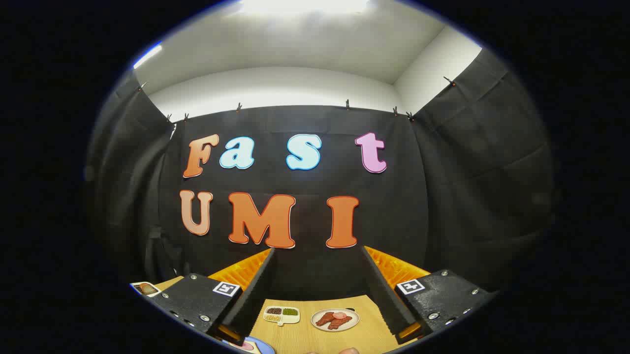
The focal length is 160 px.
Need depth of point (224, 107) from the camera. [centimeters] 142.2cm
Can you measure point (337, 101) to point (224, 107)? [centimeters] 133.2cm
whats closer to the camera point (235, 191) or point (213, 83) point (235, 191)
